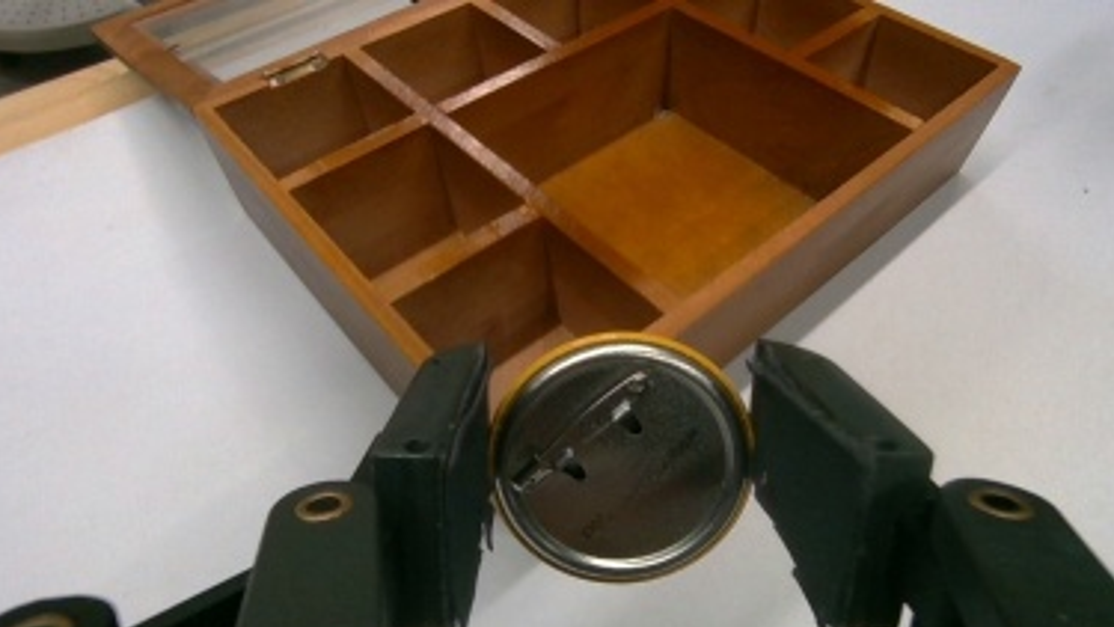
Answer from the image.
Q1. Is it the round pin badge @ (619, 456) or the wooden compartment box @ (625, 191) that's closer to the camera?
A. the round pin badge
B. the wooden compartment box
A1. A

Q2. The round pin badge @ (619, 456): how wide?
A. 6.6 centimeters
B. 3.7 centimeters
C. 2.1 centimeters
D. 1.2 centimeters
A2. B

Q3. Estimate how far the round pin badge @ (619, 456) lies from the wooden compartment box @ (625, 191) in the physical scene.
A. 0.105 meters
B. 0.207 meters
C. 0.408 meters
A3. B

